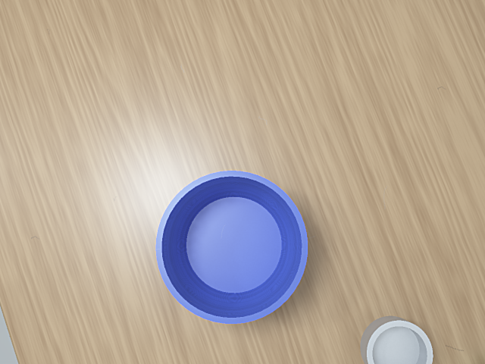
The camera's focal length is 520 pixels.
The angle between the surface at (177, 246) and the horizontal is 77°.
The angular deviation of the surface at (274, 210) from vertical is 15°.
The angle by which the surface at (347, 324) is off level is 0°.
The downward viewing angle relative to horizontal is 84°.
